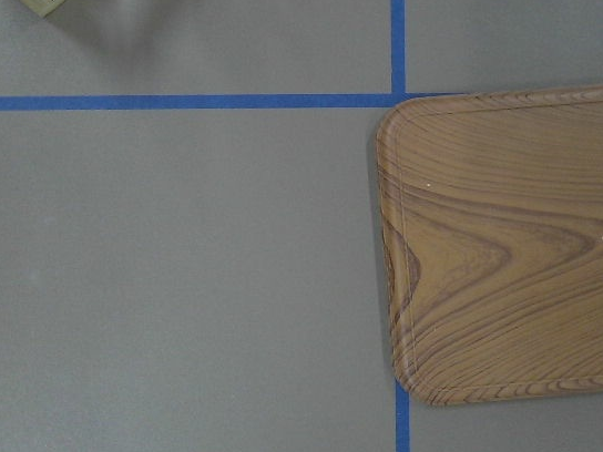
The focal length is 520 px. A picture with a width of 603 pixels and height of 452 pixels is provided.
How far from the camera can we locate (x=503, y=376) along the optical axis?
0.355m

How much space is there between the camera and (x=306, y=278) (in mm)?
368

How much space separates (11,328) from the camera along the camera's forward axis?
1.212 ft

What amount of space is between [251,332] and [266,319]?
1.4cm

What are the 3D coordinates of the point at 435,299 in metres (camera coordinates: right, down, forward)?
(0.092, 0.051, 0.355)

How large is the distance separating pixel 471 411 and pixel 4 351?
0.334 m

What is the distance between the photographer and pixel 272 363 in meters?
0.368

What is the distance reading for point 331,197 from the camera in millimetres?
368

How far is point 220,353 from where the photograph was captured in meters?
0.369

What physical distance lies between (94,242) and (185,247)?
0.064 meters

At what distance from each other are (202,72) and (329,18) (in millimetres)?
99

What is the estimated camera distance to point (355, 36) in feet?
1.207

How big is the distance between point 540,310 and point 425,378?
9.3 cm

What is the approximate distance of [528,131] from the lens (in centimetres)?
35.5

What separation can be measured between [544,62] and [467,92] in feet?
0.198

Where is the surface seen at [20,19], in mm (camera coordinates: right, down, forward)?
(-200, -147, 369)

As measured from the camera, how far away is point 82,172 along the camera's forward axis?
369 millimetres

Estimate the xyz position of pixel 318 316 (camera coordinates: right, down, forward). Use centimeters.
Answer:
(1.2, 6.4, 36.8)
